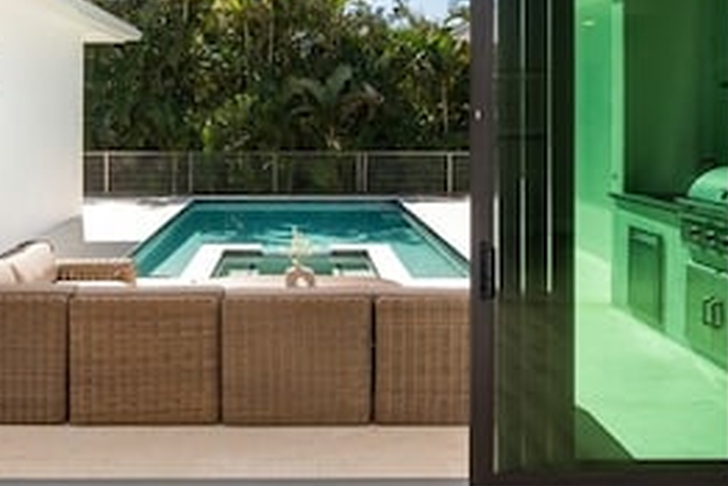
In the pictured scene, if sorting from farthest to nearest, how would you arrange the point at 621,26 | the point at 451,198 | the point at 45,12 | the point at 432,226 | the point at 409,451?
the point at 451,198 > the point at 432,226 > the point at 45,12 > the point at 409,451 > the point at 621,26

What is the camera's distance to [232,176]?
14.1 meters

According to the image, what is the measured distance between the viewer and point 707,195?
3.86 meters

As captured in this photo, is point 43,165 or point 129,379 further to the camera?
point 43,165

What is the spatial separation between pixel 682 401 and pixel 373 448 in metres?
1.20

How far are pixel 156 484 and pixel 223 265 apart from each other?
19.7 feet

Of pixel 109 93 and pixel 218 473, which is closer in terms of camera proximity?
pixel 218 473

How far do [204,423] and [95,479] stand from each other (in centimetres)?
87

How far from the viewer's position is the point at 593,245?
381cm

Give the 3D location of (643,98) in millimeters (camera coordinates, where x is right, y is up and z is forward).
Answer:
(933, 490, 3801)

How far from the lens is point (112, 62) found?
15.1 m

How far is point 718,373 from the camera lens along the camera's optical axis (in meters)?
3.91

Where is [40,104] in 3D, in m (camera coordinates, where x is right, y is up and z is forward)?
(-3.12, 1.33, 10.53)

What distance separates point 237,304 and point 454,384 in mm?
950

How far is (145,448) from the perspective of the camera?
14.5 feet

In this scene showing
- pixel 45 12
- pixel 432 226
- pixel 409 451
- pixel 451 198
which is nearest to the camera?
pixel 409 451

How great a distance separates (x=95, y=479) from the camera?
12.8ft

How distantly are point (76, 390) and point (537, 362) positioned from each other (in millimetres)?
1963

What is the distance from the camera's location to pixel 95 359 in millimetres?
4661

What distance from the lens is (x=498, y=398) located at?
3832mm

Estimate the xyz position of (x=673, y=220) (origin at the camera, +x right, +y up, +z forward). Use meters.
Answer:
(1.04, 0.08, 3.88)

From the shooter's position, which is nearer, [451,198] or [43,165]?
[43,165]

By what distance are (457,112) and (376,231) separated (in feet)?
12.5
